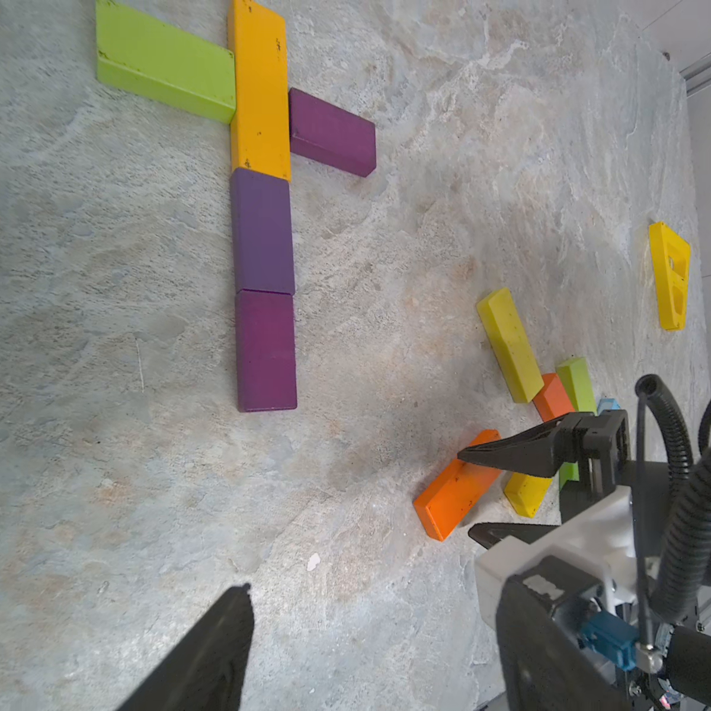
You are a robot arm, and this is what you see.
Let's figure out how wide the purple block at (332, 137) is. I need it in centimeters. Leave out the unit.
3.2
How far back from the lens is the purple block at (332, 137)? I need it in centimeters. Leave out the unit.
23.8
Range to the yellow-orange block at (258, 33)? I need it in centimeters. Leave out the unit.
21.5
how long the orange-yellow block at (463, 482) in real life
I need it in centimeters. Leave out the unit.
5.6
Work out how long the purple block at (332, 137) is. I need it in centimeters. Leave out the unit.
5.6
